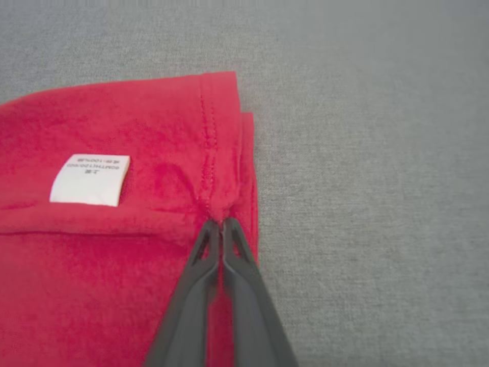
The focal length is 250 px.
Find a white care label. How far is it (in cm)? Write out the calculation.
Position in the image: (91, 179)
Endpoints: (56, 176), (123, 181)
Apparent span = sqrt((123 - 56)**2 + (181 - 176)**2) = 67 px
True span ~ 2.9 cm
Depth = focal length * true span / apparent span = 250 * 2.9 / 67 = 10.8 cm
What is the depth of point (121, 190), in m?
0.108
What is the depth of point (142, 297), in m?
0.098
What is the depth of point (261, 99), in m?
0.138
